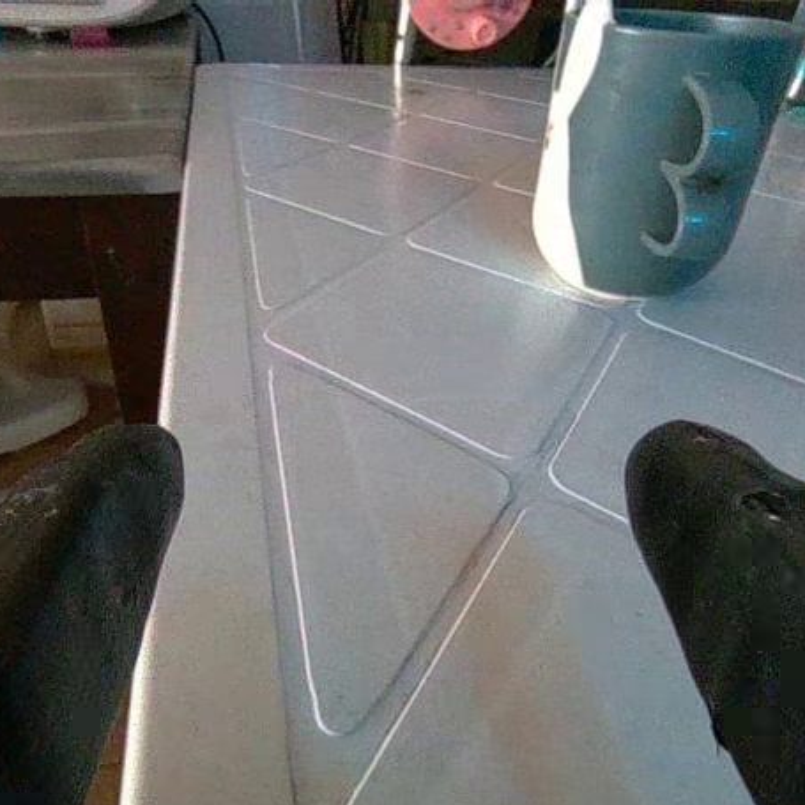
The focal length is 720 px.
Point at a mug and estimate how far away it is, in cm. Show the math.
Position in the image: (667, 98)
Opposite edges: (547, 134), (756, 168)
Span in the image = √((756 - 547)² + (168 - 134)²) = 212 px
Physical span ≈ 6.8 cm
Depth = focal length · physical span / span in the image = 720 · 6.8 / 212 = 23.1 cm
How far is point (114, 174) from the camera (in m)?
0.401
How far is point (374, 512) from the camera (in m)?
0.176
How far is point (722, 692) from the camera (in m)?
0.078
